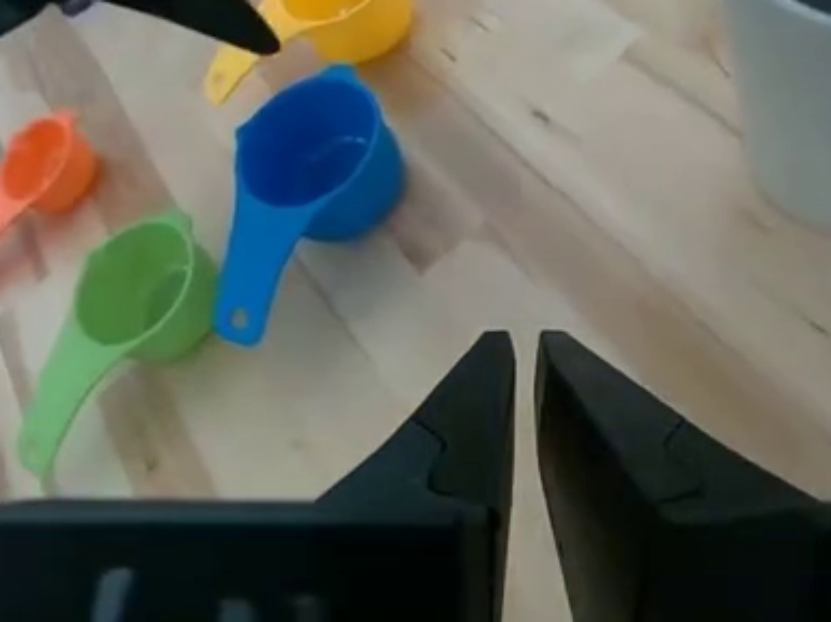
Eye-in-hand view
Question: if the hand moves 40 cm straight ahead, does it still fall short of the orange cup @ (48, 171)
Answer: No.

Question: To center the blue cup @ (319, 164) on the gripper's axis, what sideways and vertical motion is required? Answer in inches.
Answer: Left: 3.6 in, then down: 1.7 in.

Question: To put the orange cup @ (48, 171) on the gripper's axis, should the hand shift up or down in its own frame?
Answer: Down.

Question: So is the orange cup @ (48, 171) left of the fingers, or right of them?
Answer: Left.

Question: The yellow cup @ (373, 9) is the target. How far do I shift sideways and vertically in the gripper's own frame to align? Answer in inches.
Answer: Left: 2.4 in, then up: 1.6 in.

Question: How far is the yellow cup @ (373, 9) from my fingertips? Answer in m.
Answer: 0.327 m.

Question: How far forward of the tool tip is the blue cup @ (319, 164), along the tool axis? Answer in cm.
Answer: 29.0 cm.

